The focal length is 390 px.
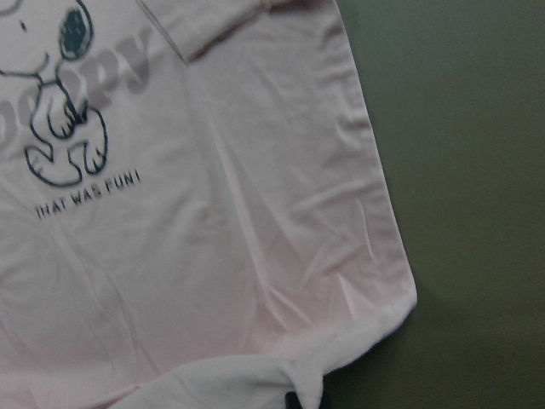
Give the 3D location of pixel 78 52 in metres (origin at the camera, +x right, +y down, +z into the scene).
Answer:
(-0.167, -0.129, 0.336)

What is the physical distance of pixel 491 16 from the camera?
0.260 meters

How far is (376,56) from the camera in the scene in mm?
280

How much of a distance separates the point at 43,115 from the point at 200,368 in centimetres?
26.7

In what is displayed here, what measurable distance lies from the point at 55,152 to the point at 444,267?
334mm

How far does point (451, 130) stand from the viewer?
27.0 cm

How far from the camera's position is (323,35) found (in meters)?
0.287

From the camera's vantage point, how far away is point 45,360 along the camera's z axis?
373mm

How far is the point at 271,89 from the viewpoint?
0.984ft

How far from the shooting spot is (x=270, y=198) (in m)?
0.305

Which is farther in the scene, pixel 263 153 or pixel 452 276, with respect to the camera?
pixel 263 153

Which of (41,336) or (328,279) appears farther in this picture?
(41,336)

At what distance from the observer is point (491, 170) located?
26.4 centimetres

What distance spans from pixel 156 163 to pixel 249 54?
116mm

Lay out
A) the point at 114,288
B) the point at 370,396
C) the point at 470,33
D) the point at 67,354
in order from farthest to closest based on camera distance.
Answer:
the point at 67,354 > the point at 114,288 > the point at 370,396 > the point at 470,33

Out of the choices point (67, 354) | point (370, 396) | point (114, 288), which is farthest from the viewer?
point (67, 354)

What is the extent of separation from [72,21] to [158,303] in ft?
0.826

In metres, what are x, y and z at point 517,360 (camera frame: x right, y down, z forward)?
(0.164, 0.106, 0.264)

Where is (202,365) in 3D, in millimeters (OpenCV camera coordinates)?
(-40, 91, 221)

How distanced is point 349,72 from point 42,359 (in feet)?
1.241

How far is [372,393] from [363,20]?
0.270m

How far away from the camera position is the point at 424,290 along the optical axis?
27.7 centimetres

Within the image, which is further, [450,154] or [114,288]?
[114,288]
